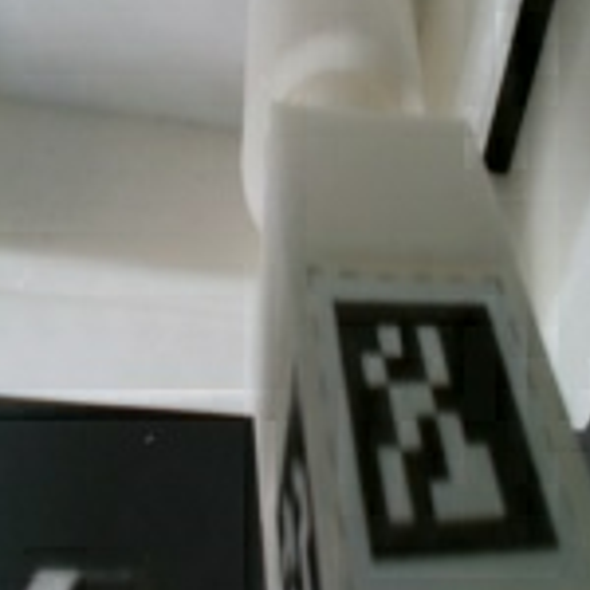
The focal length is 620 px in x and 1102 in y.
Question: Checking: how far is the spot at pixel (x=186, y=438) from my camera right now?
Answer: 7.8 inches

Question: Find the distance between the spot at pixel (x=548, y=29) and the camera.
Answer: 5.0 inches

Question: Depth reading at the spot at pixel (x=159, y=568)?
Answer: 9.3 inches

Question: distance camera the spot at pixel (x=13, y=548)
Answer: 9.0 inches

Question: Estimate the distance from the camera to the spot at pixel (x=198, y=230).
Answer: 4.9 inches

